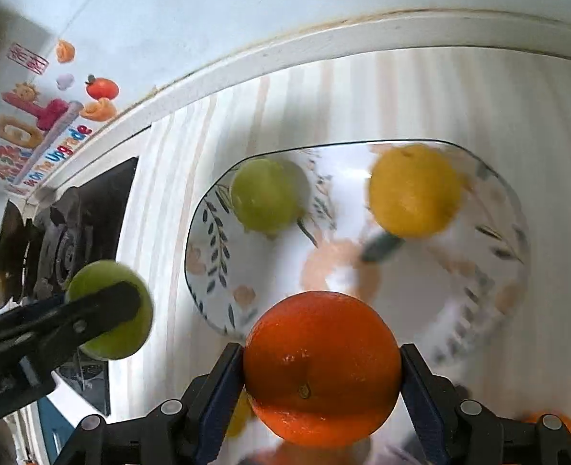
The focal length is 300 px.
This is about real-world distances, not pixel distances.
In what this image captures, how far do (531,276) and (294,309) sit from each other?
0.183 m

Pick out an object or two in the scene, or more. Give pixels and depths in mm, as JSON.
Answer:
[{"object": "yellow fruit", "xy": [413, 191], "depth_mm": 156}, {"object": "bowl-like container", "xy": [410, 298], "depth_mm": 191}, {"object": "green fruit", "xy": [265, 196], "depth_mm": 217}]

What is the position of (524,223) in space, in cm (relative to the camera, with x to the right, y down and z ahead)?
(17.8, -1.3, 17.0)

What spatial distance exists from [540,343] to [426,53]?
11.58 inches

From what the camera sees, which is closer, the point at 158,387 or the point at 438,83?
the point at 438,83

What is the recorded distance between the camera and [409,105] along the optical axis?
240mm

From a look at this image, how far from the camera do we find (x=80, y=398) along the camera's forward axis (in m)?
0.379

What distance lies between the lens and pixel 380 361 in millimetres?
88

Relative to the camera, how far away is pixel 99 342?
11.9 cm

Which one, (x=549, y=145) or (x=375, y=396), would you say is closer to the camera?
(x=375, y=396)

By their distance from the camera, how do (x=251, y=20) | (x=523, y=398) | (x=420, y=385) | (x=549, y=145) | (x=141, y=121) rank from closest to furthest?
1. (x=420, y=385)
2. (x=523, y=398)
3. (x=549, y=145)
4. (x=251, y=20)
5. (x=141, y=121)

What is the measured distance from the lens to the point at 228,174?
277mm

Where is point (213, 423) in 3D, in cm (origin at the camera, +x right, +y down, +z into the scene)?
(-2.2, 5.2, 6.8)

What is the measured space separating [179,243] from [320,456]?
0.258 meters

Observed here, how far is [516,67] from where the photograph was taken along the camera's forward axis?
0.198m

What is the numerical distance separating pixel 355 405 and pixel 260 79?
36.4cm

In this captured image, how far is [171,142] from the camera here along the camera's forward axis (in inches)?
15.37

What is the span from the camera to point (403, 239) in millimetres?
206
